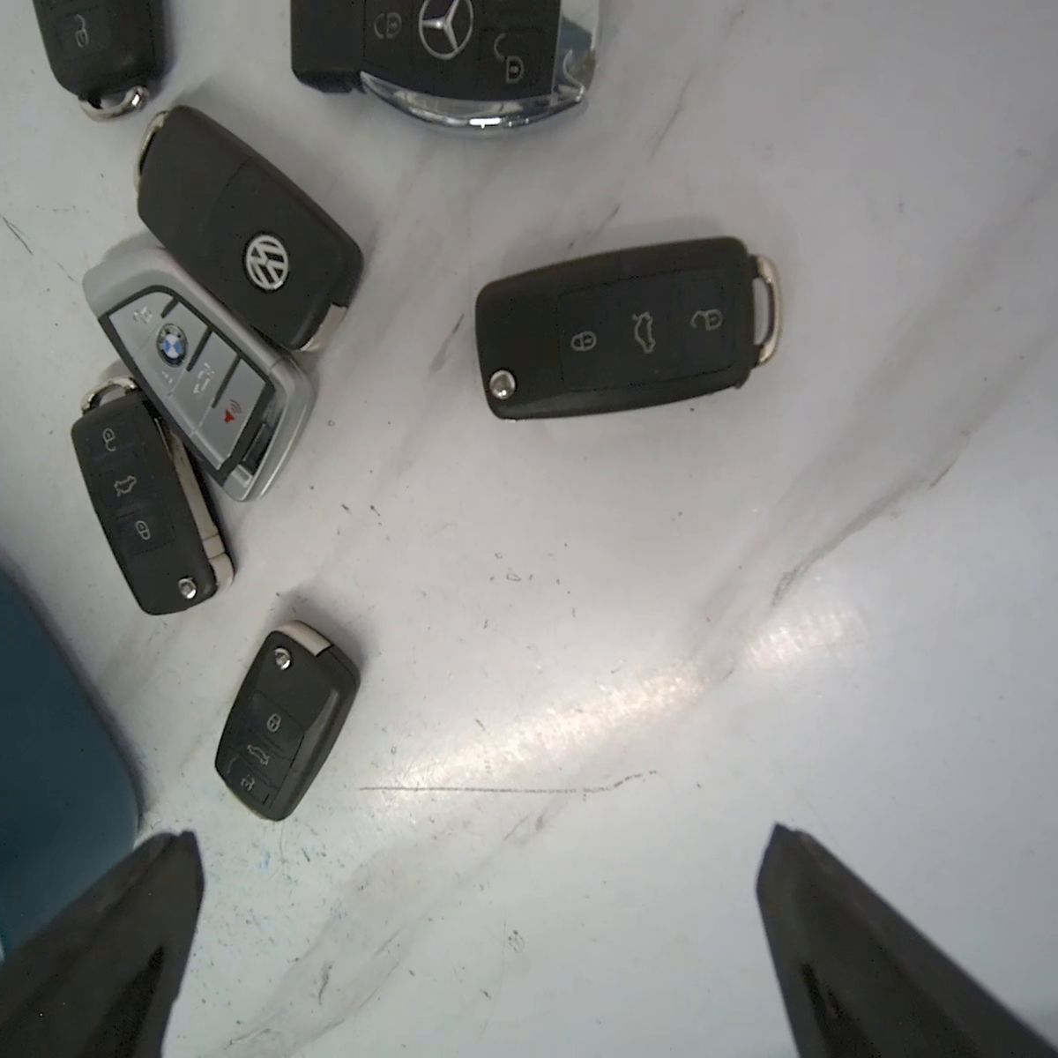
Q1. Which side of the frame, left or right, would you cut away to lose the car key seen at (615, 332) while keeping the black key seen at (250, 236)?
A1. Right

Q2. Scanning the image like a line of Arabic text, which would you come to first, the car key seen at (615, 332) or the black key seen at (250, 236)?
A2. The car key

